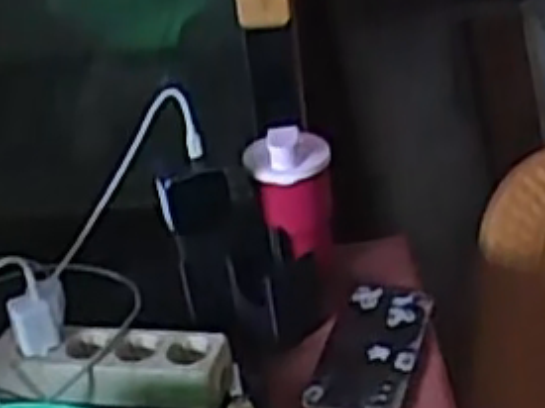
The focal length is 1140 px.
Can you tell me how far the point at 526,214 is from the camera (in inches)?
46.54

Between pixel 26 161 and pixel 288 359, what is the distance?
1.712 ft

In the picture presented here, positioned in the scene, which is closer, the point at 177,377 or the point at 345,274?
the point at 177,377

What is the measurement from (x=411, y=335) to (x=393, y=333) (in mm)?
15

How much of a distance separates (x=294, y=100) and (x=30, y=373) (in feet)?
1.35

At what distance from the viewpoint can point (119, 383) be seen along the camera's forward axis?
91.5 centimetres

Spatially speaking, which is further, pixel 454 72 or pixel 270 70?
pixel 454 72

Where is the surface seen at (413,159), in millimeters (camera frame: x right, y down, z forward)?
(197, -62, 1584)

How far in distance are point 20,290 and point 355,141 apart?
2.349 feet

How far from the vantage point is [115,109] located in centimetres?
141.2

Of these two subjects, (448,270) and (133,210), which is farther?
(448,270)

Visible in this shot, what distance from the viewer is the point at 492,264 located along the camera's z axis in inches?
45.96

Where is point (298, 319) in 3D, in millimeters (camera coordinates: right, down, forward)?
(23, 103, 1008)

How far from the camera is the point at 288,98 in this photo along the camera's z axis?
1.18m

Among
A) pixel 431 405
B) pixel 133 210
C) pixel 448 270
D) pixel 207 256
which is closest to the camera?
pixel 431 405

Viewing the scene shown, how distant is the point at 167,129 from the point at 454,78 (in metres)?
0.67

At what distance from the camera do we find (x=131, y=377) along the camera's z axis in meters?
0.91

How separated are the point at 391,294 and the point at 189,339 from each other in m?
0.20

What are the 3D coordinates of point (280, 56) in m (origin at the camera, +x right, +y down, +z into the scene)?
(0.008, -0.142, 1.087)

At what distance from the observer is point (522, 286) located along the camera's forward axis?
1.18m

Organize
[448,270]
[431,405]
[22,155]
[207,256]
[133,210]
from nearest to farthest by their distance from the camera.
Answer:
[431,405] < [207,256] < [133,210] < [22,155] < [448,270]

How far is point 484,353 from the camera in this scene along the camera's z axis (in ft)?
3.81

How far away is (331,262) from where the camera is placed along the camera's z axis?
101.2 cm
